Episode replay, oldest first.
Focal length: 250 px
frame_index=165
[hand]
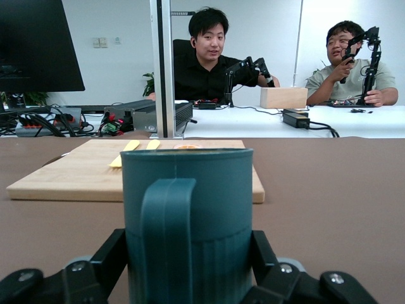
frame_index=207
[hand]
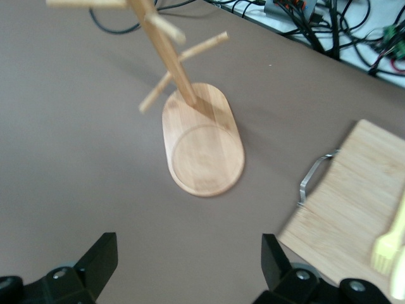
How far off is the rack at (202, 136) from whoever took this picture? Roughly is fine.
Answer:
The rack at (202, 136) sits about 45 centimetres away.
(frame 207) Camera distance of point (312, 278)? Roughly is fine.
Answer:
That's 10 centimetres.
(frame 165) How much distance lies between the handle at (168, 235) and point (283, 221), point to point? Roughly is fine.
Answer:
roughly 21 centimetres
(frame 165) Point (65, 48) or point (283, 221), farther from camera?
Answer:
I'd go with point (65, 48).
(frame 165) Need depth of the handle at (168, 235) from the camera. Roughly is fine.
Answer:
10 centimetres from the camera.
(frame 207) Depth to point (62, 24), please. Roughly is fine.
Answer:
I'd say 60 centimetres.
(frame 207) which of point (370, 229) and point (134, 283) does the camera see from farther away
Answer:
Point (134, 283).
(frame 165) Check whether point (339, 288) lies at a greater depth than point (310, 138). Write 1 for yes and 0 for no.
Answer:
0
